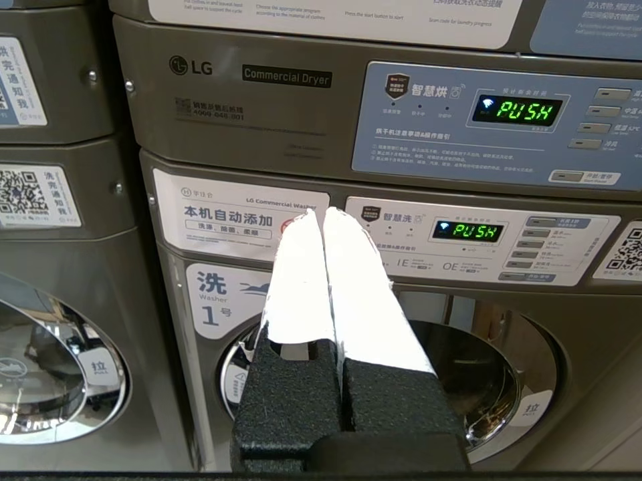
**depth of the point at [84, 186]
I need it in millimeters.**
474 mm.

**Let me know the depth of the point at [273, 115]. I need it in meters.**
0.387 m.

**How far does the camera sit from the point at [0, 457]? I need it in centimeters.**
87.9 cm.

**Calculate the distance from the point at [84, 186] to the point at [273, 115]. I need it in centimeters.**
24.7 cm.

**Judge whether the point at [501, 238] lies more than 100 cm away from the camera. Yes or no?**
No.

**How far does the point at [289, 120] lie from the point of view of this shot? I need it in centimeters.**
39.1 cm.

